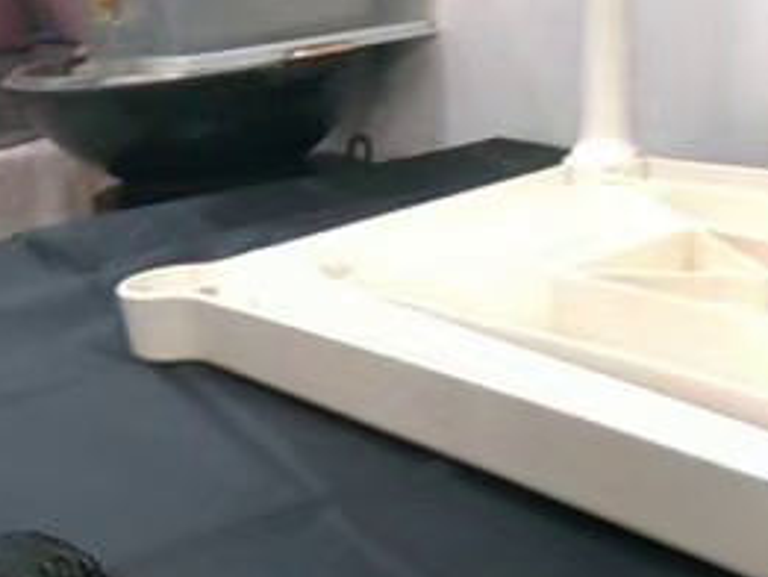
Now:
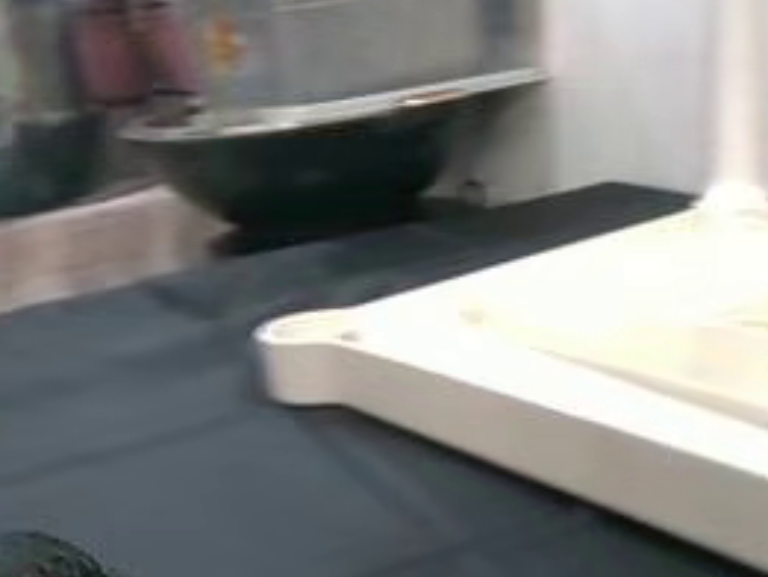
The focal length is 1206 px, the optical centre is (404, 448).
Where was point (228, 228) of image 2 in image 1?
[113, 181]
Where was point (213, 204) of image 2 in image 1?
[98, 157]
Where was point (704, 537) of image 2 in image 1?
[555, 487]
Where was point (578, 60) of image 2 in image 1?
[465, 14]
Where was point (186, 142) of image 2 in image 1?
[67, 92]
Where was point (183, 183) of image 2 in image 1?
[67, 135]
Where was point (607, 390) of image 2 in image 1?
[467, 343]
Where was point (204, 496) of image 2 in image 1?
[66, 451]
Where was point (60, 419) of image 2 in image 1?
out of view
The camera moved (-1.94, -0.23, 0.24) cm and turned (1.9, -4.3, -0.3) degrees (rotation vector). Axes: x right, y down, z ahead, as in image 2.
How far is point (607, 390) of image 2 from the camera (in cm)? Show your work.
Match in image 1: (467, 343)
Lens distortion: small
With the camera's turn undone = (467, 343) rotated by (-1.9, 4.3, 0.3) degrees = (558, 383)
Shift in x = 558 - 607 = -49 px
Pixels from centre = 558 - 404 = 154 px
Depth = (focal length · move right - pixels from centre · move ahead) / shift = (1206 · (-1.94) - 154 · 0.24) / (-49) = (-2339.64 - 36.96) / (-49) = -2376.6 / (-49) = 48.5 cm
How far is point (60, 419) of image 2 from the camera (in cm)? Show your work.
Match in image 1: out of view, so can't triangulate
Depth by eye ≈ 64.8 cm
